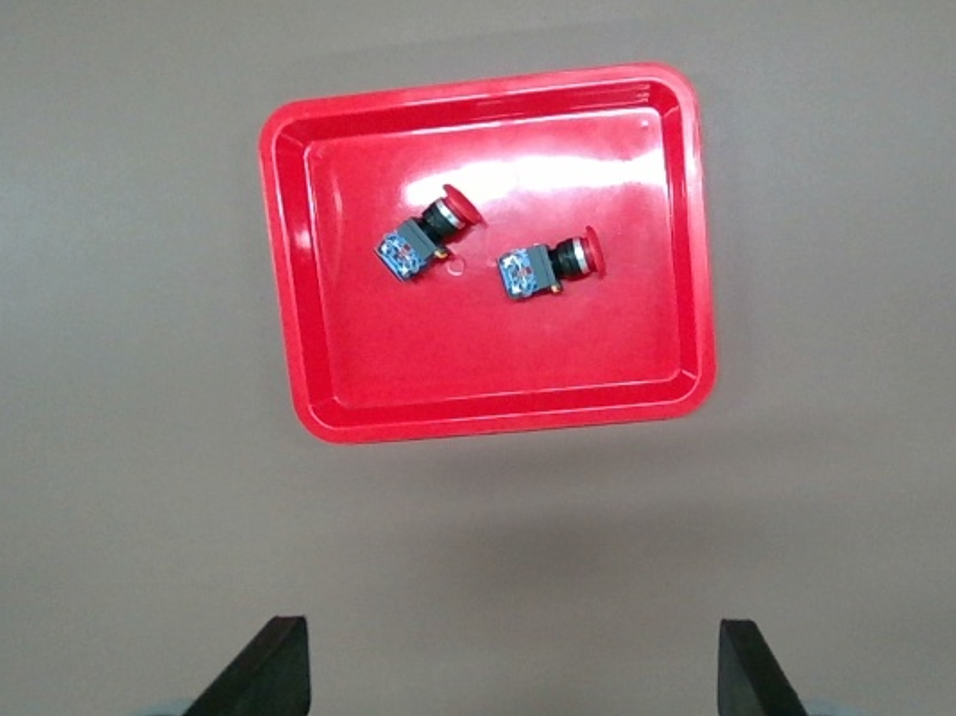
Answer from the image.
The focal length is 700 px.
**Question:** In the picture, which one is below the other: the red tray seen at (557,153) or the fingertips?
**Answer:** the fingertips

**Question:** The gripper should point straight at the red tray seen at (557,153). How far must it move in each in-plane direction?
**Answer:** right by 1 cm, then up by 20 cm

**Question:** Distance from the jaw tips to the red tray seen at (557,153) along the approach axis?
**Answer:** about 39 cm

